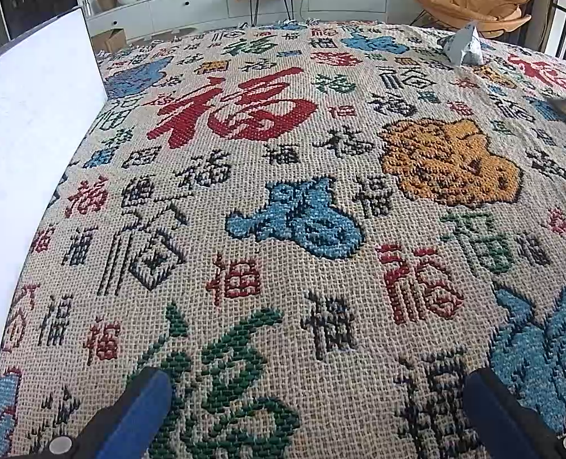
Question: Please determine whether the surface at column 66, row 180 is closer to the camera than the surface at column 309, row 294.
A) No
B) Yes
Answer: A)

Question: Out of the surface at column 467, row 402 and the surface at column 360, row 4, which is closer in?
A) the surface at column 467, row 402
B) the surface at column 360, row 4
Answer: A)

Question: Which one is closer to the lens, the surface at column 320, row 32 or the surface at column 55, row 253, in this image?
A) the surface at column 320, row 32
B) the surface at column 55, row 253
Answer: B)

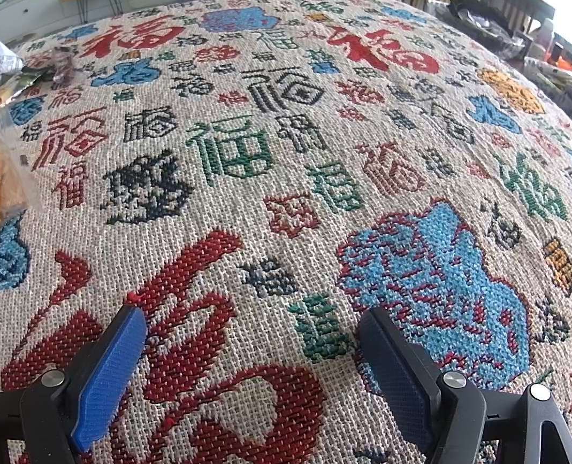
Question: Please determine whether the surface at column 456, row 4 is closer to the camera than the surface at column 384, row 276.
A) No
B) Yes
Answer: A)

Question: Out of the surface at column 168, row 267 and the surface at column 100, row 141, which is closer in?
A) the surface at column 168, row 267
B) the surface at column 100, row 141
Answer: A)

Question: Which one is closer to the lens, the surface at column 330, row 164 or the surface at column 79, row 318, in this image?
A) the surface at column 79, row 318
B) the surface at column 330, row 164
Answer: A)

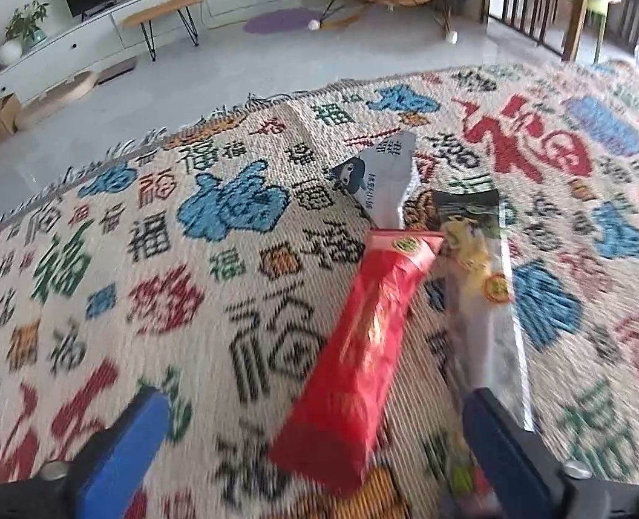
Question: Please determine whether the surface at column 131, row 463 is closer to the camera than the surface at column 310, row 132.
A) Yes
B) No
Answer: A)

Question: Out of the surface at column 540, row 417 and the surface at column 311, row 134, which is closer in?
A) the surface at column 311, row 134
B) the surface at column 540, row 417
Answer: B)

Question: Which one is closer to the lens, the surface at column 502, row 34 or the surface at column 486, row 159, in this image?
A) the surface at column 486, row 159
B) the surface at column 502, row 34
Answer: A)

